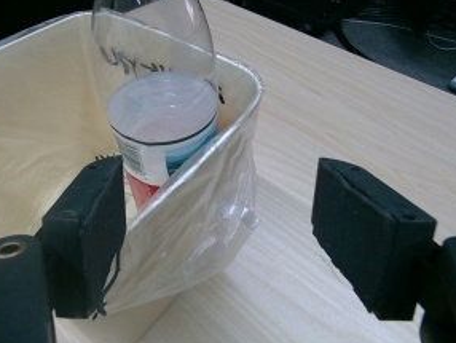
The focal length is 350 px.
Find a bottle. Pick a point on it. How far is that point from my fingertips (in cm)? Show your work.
Where the fingertips would meet: pixel (216, 177), depth ~ 11.2 cm
Bottle: pixel (155, 66), depth ~ 15.8 cm
Ahead = object depth - fingertip depth = 15.8 - 11.2 = 4.6 cm
Right of the fingertips ~ -2.4 cm
Down from the fingertips ~ -4.8 cm
Distance = sqrt(ahead**2 + right**2 + down**2) = sqrt(4.6**2 + (-2.4)**2 + (-4.8)**2) = 7.1 cm
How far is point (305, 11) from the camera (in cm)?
162.8
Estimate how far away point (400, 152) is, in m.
0.351
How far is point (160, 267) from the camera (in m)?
0.168
